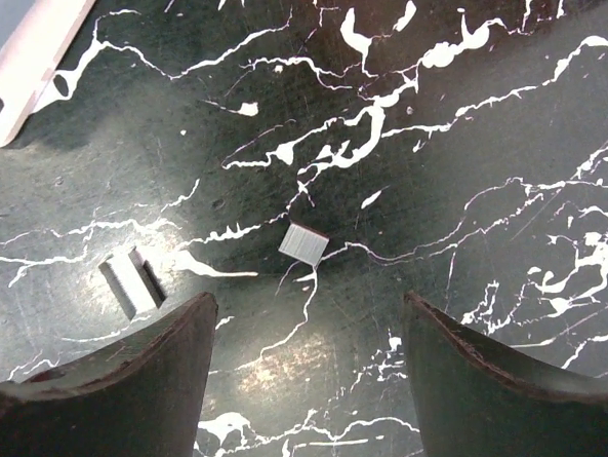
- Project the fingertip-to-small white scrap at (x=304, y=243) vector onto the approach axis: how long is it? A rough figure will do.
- ~3 cm
